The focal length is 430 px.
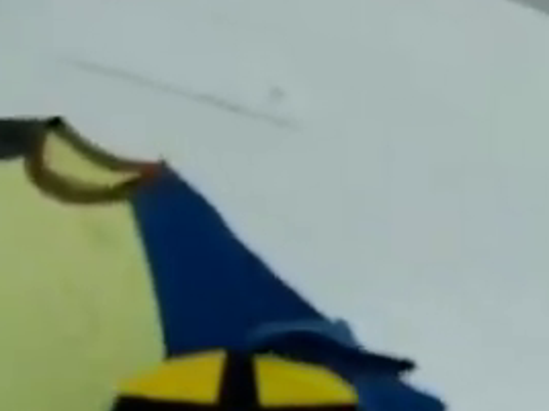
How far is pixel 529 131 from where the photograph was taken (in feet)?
1.411

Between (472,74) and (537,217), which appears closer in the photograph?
(537,217)

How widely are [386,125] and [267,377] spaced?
34.3 cm

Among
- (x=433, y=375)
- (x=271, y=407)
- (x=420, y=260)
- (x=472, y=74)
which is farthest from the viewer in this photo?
(x=472, y=74)

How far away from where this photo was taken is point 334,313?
275 mm

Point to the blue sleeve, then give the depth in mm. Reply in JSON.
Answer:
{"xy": [222, 281], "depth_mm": 277}

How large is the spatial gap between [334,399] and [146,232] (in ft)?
0.745

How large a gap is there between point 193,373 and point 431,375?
0.667 feet

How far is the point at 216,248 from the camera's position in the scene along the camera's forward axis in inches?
11.49

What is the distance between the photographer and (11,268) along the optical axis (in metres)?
0.258

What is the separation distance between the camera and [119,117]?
1.238 ft

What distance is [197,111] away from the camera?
0.393m

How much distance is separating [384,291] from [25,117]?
35.7 cm

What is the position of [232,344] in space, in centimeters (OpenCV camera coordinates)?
(-2.4, 8.4, 25.0)

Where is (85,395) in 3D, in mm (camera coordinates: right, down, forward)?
(-105, 113, 214)

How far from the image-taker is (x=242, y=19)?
0.523m

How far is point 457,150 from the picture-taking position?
0.395 m

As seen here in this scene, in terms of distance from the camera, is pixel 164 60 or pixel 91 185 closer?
pixel 91 185
